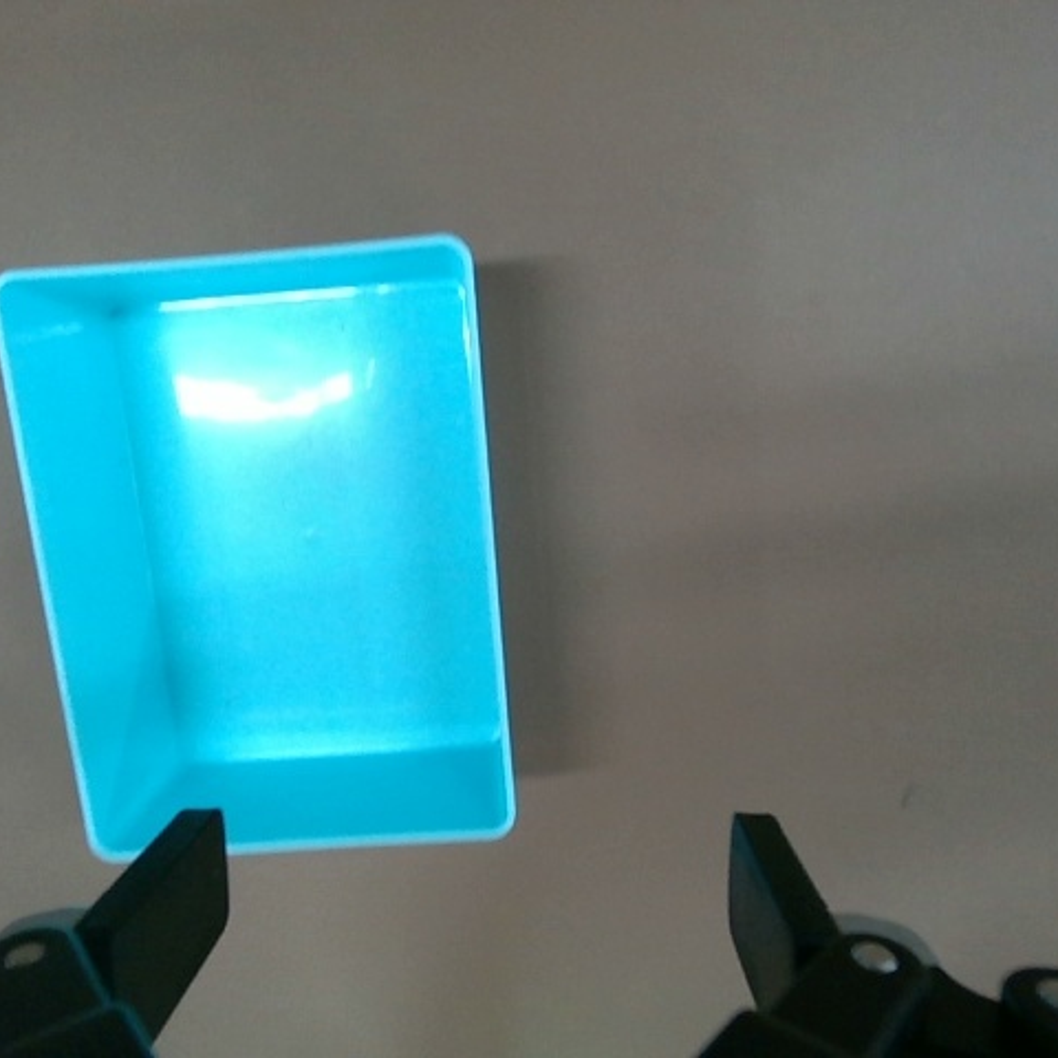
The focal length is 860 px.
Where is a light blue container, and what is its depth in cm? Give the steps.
Pixel: (252, 428)
Endpoints: (40, 572), (491, 534)
Apparent size = √((491 - 40)² + (572 - 534)²) = 453 px
Physical size ≈ 25.5 cm
Depth = focal length · physical size / apparent size = 860 · 25.5 / 453 = 48.4 cm
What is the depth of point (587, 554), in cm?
55.0
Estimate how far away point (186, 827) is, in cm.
14.0
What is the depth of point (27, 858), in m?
0.591
